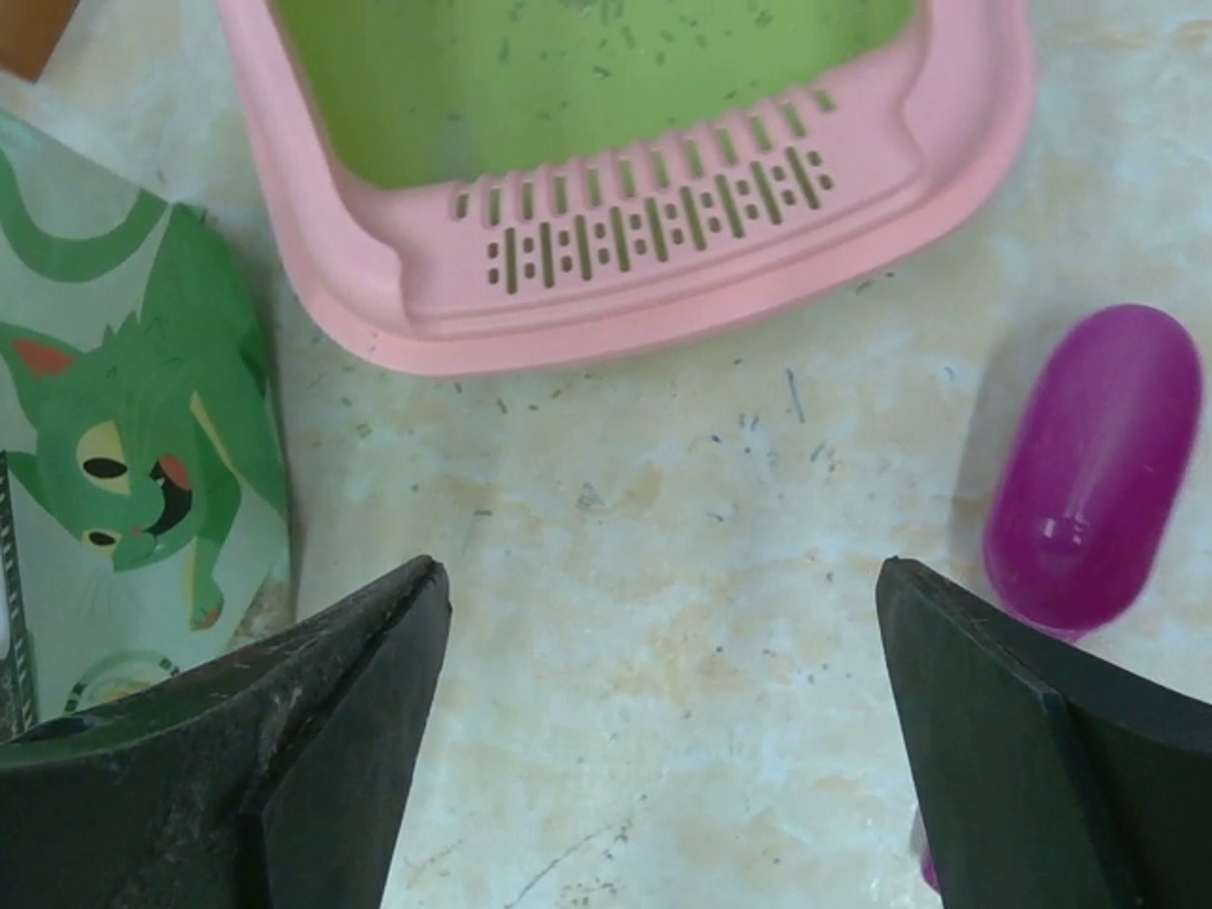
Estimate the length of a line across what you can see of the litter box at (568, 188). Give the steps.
Actual size ~ 26.1 cm
Edges: (264, 188), (995, 188)
Apparent size = 995 - 264 = 731 px
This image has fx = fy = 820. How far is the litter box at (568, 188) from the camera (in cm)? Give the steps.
Distance = focal length * actual size / apparent size = 820 * 26.1 / 731 = 29.3 cm
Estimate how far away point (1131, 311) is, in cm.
29.6
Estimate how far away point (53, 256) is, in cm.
24.9
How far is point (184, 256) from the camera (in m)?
0.31
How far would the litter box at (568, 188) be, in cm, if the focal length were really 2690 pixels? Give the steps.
Distance = focal length * actual size / apparent size = 2690 * 26.1 / 731 = 96.0 cm
